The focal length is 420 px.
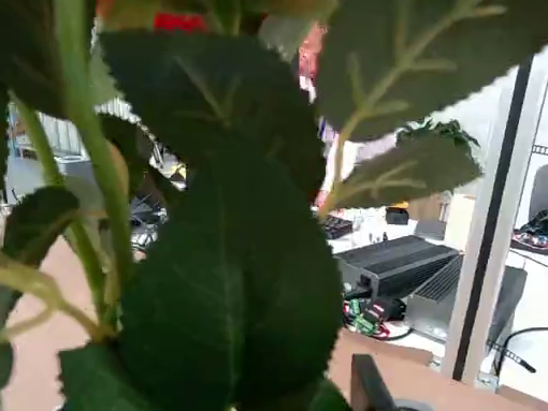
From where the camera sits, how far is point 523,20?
0.213 feet

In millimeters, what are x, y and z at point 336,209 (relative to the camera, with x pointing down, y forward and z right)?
(1, 102, 15)

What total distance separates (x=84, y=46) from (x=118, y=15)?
0.024m

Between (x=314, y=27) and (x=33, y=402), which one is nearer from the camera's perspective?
(x=314, y=27)

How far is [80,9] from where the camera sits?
0.072 m

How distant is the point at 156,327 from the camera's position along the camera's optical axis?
0.231 feet

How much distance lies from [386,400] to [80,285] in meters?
0.667

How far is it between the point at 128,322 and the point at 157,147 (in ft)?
0.135

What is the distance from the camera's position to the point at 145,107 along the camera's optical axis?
7.6 cm

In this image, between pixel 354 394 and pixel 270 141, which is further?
pixel 354 394

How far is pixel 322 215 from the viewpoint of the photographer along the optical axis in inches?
3.90

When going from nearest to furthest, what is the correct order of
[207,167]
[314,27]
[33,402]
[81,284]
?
[207,167], [314,27], [33,402], [81,284]

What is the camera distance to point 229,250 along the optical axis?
0.068 meters

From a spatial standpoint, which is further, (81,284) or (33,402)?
(81,284)

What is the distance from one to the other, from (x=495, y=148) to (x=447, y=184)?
1.165 feet

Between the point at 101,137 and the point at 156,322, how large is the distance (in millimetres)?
37

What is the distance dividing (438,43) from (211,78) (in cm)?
3.9

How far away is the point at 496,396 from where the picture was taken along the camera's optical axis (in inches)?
17.79

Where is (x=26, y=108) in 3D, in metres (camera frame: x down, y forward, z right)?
(-0.019, 0.084, -0.049)

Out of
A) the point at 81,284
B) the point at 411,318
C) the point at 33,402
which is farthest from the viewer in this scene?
the point at 81,284

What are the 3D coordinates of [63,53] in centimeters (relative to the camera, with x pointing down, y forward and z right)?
(-2.6, 7.3, -3.6)

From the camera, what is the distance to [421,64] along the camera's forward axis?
2.82 inches

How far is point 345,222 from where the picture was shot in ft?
3.675
